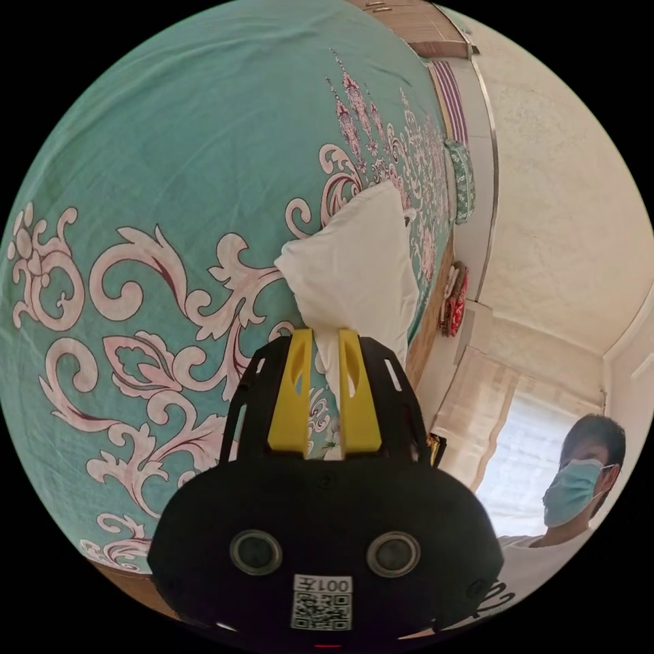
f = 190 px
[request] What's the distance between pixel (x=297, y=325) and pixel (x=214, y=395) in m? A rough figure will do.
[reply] 0.08
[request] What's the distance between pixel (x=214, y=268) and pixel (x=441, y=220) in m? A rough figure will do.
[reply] 0.88
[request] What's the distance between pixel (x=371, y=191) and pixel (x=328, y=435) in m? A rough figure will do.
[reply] 0.32
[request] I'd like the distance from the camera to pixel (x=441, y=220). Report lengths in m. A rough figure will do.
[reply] 0.65
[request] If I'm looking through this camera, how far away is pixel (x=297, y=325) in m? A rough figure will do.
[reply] 0.16
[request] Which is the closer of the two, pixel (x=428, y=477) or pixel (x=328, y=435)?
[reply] pixel (x=428, y=477)
